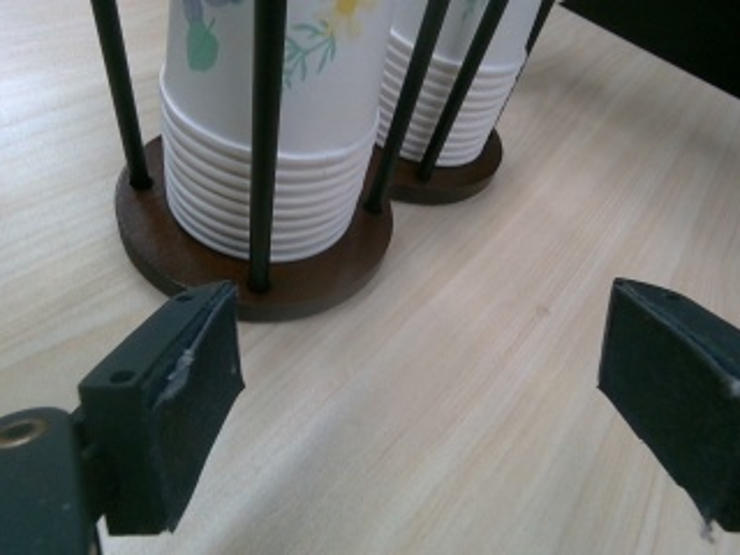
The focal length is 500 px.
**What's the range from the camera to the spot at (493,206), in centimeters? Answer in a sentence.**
In this image, the depth of the spot at (493,206) is roughly 25.6 cm.

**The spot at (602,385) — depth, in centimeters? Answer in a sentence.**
In camera coordinates, the spot at (602,385) has a depth of 9.8 cm.

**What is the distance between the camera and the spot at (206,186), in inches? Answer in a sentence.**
The distance between the lens and the spot at (206,186) is 6.2 in.

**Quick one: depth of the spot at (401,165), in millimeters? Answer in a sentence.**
The spot at (401,165) sits 236 mm from the camera.

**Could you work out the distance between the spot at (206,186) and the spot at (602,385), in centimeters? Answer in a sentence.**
Taking depth into account, the spot at (206,186) and the spot at (602,385) are 12.5 cm apart.

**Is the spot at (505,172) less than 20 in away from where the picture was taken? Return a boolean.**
True

